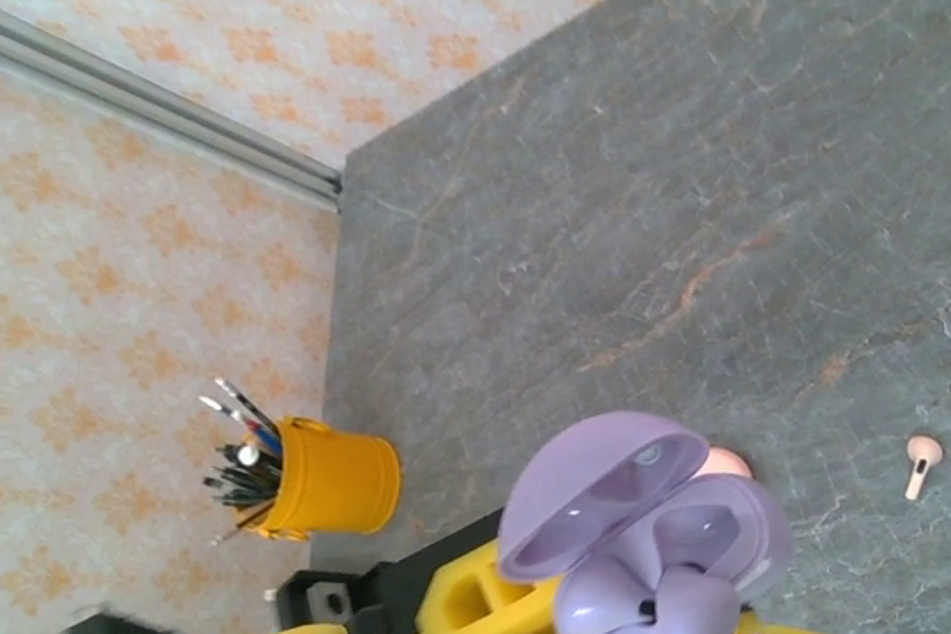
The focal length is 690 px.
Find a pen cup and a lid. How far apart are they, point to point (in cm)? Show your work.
Pen cup: at (341, 477), depth: about 59.3 cm
Lid: at (607, 468), depth: about 11.8 cm
Offset across the image: about 19.6 cm
Depth offset = 59.3 - 11.8 = 47.5 cm
Distance = sqrt(offset across the image^2 + depth offset^2) = sqrt(19.6^2 + 47.5^2) = 51.4 cm
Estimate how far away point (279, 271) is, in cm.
81.7
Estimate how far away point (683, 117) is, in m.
0.495
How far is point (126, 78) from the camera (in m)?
0.684
